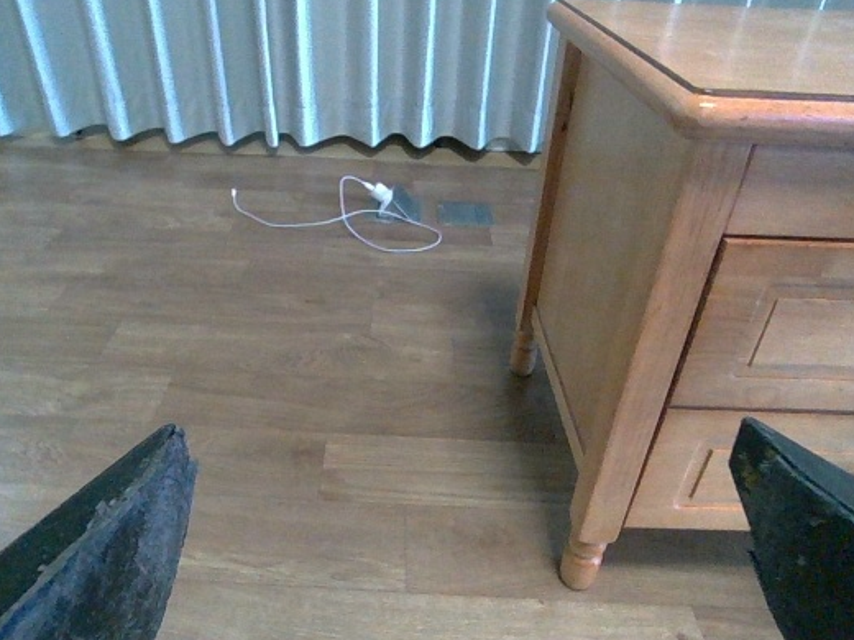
### camera to the wooden drawer at (808, 194) distance pls
Report lengths in centimeters. Reply in plain English.
That's 41.1 centimetres.

### To center the gripper on the wooden drawer at (808, 194), go left or right? Reply in plain English.
Right, judging by the image.

